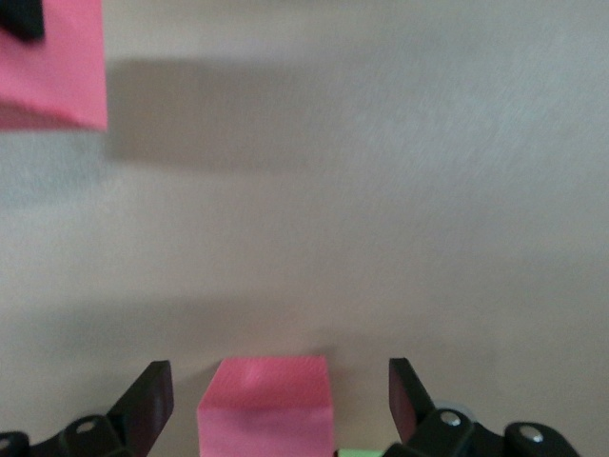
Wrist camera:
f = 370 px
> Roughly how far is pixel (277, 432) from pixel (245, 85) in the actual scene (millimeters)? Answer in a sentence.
The distance is about 186 mm.
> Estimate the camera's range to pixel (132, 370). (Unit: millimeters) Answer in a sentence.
The depth is 224 mm.
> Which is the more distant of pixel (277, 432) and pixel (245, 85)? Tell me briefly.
Looks like pixel (245, 85).
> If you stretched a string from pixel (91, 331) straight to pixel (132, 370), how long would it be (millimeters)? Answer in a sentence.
The distance is about 35 mm.
